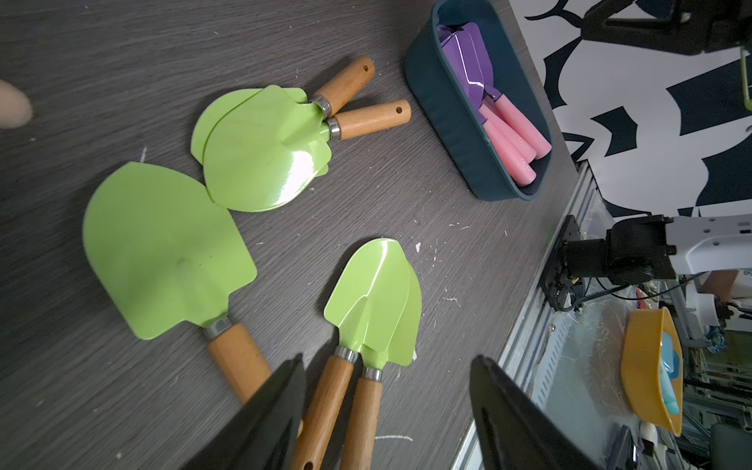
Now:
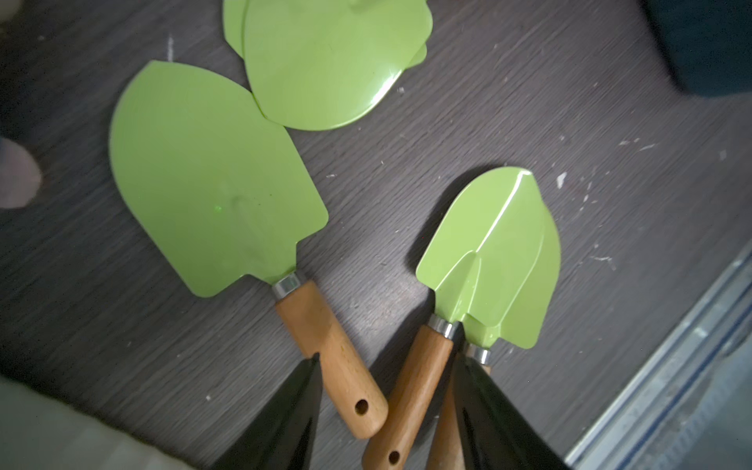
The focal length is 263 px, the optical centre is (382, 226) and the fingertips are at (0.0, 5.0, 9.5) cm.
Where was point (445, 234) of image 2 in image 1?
[343, 284]
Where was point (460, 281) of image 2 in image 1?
[356, 318]
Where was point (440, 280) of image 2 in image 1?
[341, 318]
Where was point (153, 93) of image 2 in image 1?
[127, 182]
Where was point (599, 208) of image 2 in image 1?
[444, 265]
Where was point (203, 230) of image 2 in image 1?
[151, 283]
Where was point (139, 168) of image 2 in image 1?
[103, 235]
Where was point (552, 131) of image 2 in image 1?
[409, 217]
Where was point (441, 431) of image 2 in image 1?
[348, 444]
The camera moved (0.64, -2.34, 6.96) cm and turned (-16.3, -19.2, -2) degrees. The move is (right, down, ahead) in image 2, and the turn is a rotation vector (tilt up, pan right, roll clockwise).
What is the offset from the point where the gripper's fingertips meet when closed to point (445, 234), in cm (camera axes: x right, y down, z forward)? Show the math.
In image 1: (343, 284)
Lens distortion: small, but non-square pixels can throw off triangulation
Depth by eye ≈ 15.9 cm
Right of the camera = (x - centre x) · depth / focal length = (445 - 382) · 15.9 / 263 = 3.8 cm
Down from the camera = (y - centre y) · depth / focal length = (234 - 226) · 15.9 / 263 = 0.5 cm
Offset = (right, down, depth) - fingertips = (3.8, 0.5, 15.9) - (0.0, 5.0, 9.5) = (3.8, -4.5, 6.4) cm
Would closing now pinch that exact spot? no
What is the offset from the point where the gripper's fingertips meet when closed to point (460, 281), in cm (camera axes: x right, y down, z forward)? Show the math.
In image 1: (356, 318)
Lens distortion: small, but non-square pixels can throw off triangulation
Depth by eye ≈ 16.4 cm
Right of the camera ≈ 4.8 cm
Down from the camera ≈ 3.2 cm
Offset = (right, down, depth) - fingertips = (4.8, 3.2, 16.4) - (0.0, 5.0, 9.5) = (4.8, -1.8, 6.9) cm
Would closing now pinch that exact spot? no
